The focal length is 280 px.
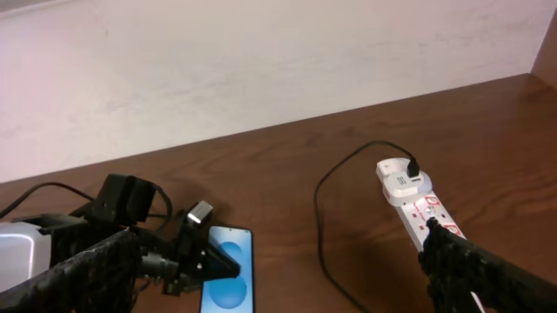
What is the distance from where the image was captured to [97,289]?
0.237 ft

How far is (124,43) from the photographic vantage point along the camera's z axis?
1.770 ft

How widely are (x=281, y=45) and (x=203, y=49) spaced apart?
15.9cm

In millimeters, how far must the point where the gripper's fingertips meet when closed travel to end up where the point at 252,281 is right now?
358

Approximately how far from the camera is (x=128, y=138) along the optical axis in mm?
682

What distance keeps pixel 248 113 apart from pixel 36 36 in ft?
1.392

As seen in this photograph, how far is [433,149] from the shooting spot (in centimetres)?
55.7

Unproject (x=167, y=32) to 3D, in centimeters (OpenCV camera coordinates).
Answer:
(-20.7, -23.5, 53.7)

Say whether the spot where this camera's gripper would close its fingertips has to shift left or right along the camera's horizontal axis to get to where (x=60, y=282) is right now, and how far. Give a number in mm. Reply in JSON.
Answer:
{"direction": "left", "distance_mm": 49}

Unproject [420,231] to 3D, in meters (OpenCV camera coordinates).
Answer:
(0.215, 0.113, 0.416)

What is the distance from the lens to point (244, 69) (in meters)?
0.602

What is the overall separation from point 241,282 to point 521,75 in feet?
2.583

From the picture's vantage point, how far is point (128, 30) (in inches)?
20.74

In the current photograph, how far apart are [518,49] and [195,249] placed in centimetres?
80.0

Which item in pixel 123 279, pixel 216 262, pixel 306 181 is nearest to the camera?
pixel 123 279

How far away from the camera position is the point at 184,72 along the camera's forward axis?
23.26 inches

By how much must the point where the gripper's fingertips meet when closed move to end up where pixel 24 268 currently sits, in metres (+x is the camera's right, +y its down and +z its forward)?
(-0.226, 0.067, 0.158)

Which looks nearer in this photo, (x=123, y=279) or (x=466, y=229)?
(x=123, y=279)

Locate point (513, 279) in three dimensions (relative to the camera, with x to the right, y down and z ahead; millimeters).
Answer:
(52, 27, 62)

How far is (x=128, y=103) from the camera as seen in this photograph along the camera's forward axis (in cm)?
62.0

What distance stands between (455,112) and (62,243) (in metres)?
0.726

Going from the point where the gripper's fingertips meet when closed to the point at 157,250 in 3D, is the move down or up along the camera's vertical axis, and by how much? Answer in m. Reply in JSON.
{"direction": "down", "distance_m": 0.094}

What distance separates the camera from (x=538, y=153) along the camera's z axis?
0.499 m

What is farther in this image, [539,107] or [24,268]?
[539,107]

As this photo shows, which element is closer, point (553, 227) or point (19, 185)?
point (553, 227)

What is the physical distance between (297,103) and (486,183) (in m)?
0.402

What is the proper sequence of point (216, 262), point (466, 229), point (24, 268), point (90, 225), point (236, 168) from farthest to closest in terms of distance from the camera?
1. point (236, 168)
2. point (466, 229)
3. point (216, 262)
4. point (90, 225)
5. point (24, 268)
